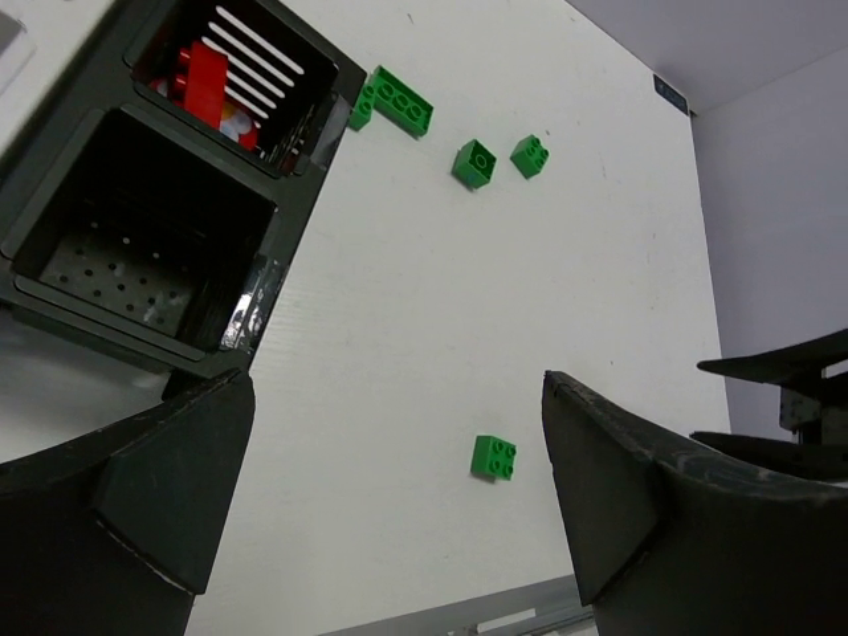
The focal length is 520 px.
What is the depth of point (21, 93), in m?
0.186
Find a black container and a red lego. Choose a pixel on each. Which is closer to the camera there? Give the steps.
Black container: pixel (146, 239), depth ≈ 30.1 cm
Red lego: pixel (206, 82), depth ≈ 27.2 cm
Depths: 27.2 < 30.1
Closer: red lego
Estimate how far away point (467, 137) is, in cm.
52.0
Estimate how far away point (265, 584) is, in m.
0.334
